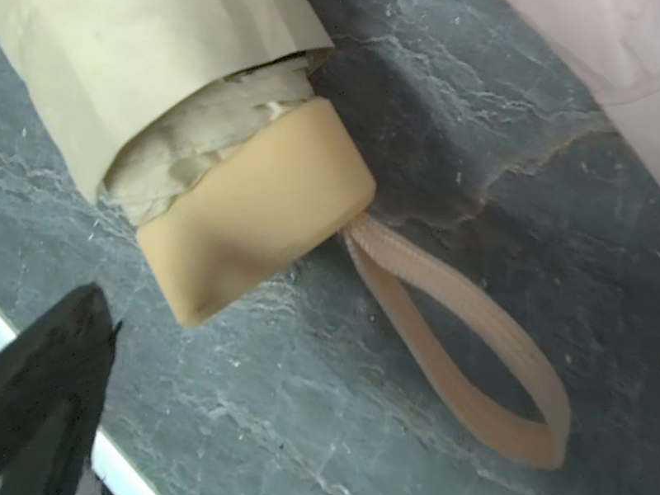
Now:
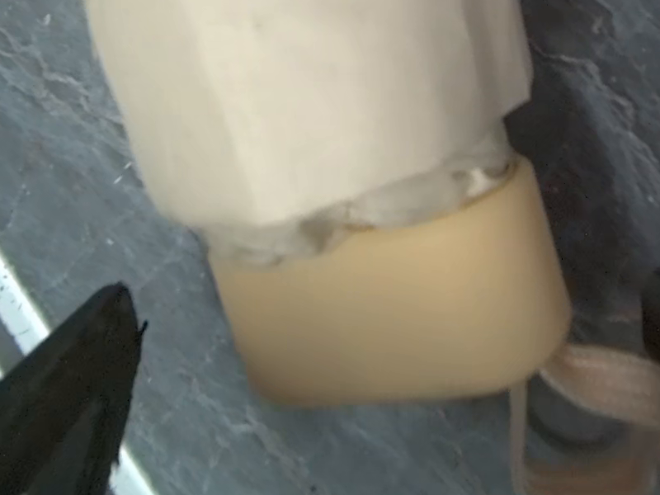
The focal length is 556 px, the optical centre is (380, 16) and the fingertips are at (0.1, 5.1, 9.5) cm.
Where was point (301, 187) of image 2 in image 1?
[132, 119]
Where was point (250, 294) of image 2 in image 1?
[155, 237]
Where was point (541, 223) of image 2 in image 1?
[334, 126]
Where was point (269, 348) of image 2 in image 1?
[171, 268]
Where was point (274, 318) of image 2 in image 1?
[174, 251]
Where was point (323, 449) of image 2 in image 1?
[281, 407]
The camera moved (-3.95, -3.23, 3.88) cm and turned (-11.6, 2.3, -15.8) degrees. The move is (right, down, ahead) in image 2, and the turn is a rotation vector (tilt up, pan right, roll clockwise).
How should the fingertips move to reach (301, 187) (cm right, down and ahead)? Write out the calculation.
Same point in image 1: (132, 119)
Lens distortion: small
With the camera's turn undone = (132, 119) rotated by (11.6, -2.3, 15.8) degrees = (103, -68)
Parallax in y = -68 - 187 = -255 px
Pixels from centre = -68 - 16 = -84 px
Depth = (focal length * move down - pixels from centre * move ahead) / parallax = (556 * (-3.23) - (-84) * 3.88) / (-255) = (-1795.88 - (-325.92)) / (-255) = -1469.96 / (-255) = 5.8 cm
Right of the camera = (x - centre x) * depth / focal length = (301 - 380) * 5.8 / 556 = -0.8 cm
Down from the camera = (y - centre y) * depth / focal length = (187 - 16) * 5.8 / 556 = 1.8 cm
Offset = (right, down, depth) - fingertips = (-0.8, 1.8, 5.8) - (0.1, 5.1, 9.5) = (-0.9, -3.3, -3.7) cm
Would closing now pinch that exact spot? no
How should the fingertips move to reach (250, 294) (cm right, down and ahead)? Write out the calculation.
Same point in image 1: (155, 237)
Lens distortion: small
With the camera's turn undone = (155, 237) rotated by (11.6, -2.3, 15.8) degrees = (104, 50)
Parallax in y = 50 - 294 = -244 px
Pixels from centre = 50 - 16 = 34 px
Depth = (focal length * move down - pixels from centre * move ahead) / parallax = (556 * (-3.23) - 34 * 3.88) / (-244) = (-1795.88 - 131.92) / (-244) = -1927.8 / (-244) = 7.9 cm
Right of the camera ~ -1.9 cm
Down from the camera ~ 3.7 cm
Offset = (right, down, depth) - fingertips = (-1.9, 3.7, 7.9) - (0.1, 5.1, 9.5) = (-2.0, -1.4, -1.6) cm
Would closing now pinch that exact spot? no
